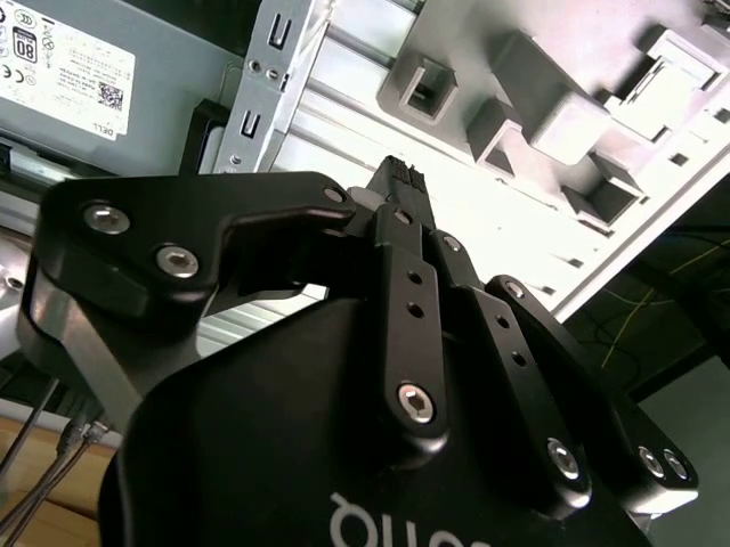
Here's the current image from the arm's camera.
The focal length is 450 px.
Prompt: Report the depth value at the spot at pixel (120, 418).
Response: About 7.0cm from the camera.

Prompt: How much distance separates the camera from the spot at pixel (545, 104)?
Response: The camera is 21.1cm from the spot at pixel (545, 104).

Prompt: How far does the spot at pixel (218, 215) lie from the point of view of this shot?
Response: The depth is 9.0cm.

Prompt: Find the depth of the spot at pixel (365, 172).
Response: Around 38.3cm.

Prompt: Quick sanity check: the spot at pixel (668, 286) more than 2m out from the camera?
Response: No

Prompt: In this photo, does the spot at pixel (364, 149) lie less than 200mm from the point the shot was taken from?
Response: No

